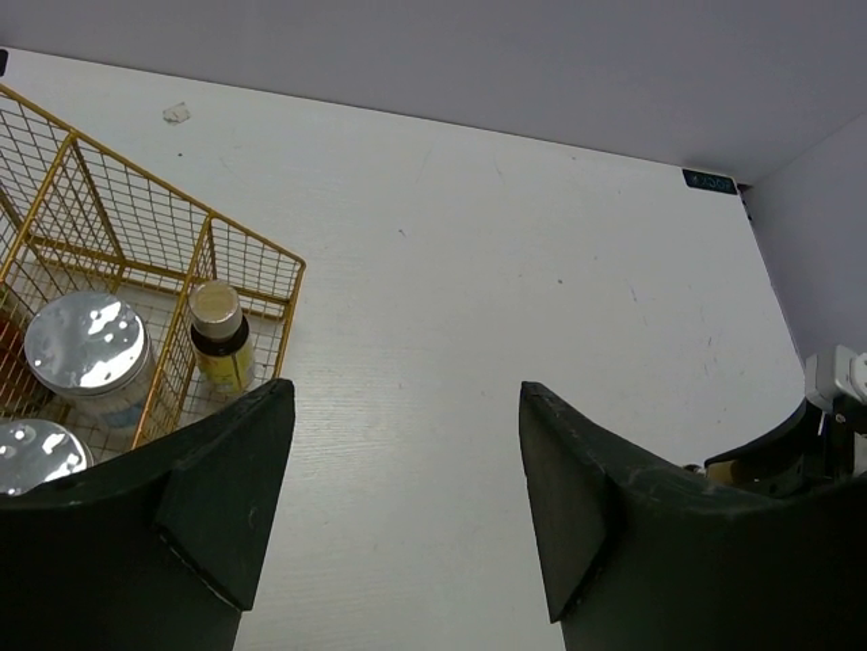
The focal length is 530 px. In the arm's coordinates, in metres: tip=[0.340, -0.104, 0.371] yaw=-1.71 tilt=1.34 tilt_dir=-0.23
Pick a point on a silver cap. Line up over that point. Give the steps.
Silver cap: at (86, 339)
Where the gripper would land: (264, 516)
Error right in the image: about -0.123 m
Error up in the image: about 0.068 m
Image right, in the arm's axes = (cos(yaw), sin(yaw)) = (cos(-1.71), sin(-1.71)) = (-0.139, -0.990)
Image up, in the arm's axes = (-sin(yaw), cos(yaw)) = (0.990, -0.139)
Move = error right * image right + error up * image up = -0.123 * (-0.139, -0.990) + 0.068 * (0.990, -0.139) = (0.084, 0.112) m
Target = tip + move = (0.340, -0.104) + (0.084, 0.112) = (0.424, 0.008) m
Distance to move = sqrt(0.084^2 + 0.112^2) = 0.140 m
Lined up before moving (within 0.02 m)? 0.140 >= 0.02, so no
